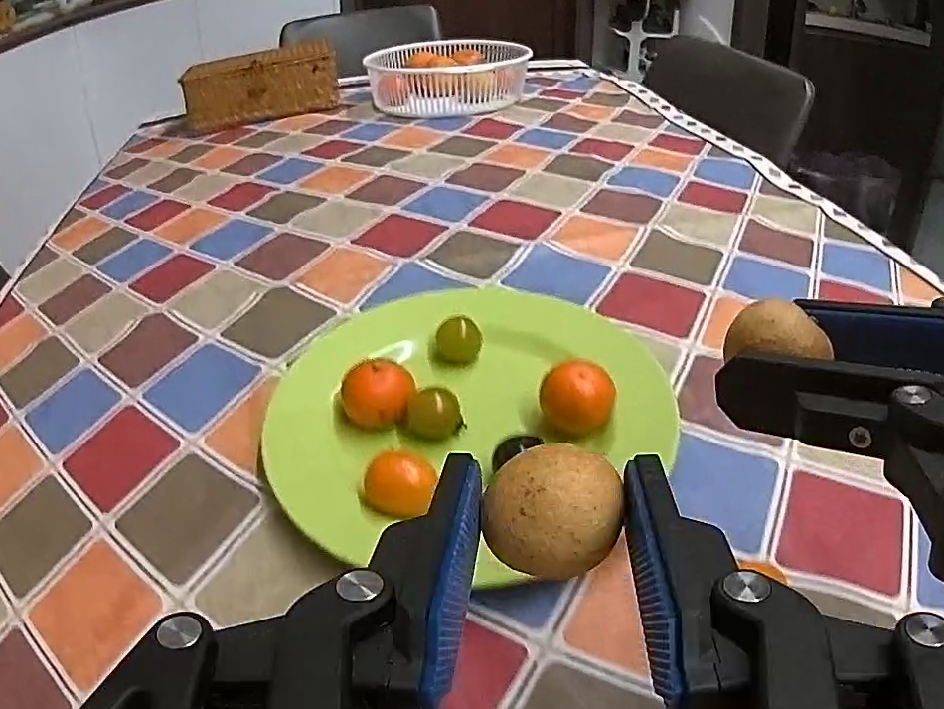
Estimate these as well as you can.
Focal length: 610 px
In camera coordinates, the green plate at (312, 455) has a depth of 288mm.
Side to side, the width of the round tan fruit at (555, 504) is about 27mm.
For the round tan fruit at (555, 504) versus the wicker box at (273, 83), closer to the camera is the round tan fruit.
